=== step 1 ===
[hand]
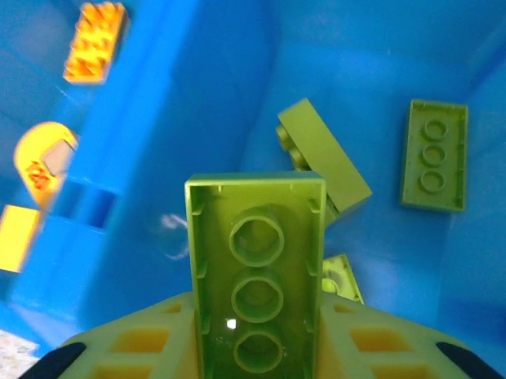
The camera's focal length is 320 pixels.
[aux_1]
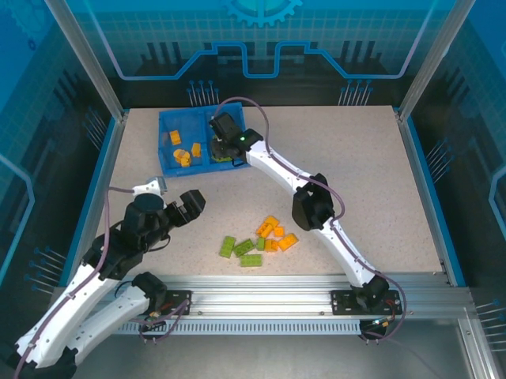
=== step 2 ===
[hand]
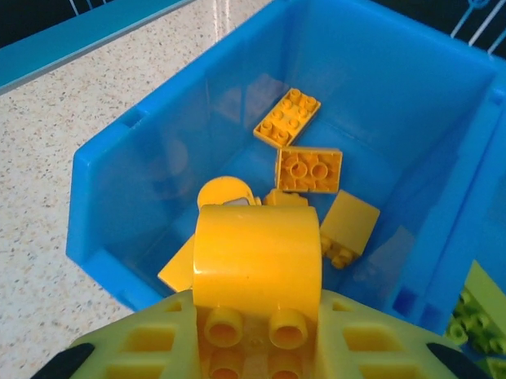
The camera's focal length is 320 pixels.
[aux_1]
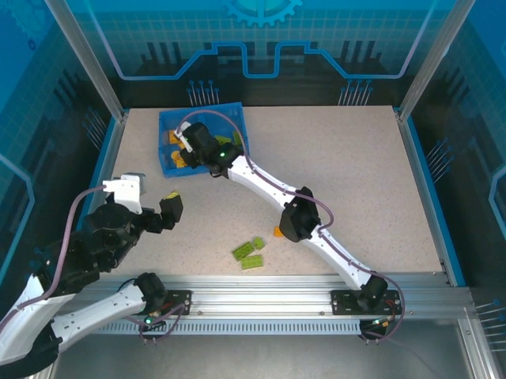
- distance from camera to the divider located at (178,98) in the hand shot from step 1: 11.0 cm
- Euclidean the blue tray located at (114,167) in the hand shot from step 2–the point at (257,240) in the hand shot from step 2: 10.3 cm
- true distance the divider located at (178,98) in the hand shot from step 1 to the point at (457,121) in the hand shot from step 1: 16.6 cm
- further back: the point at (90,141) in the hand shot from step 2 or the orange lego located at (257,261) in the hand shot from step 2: The point at (90,141) in the hand shot from step 2
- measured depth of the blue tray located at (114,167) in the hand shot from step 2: 15.4 cm
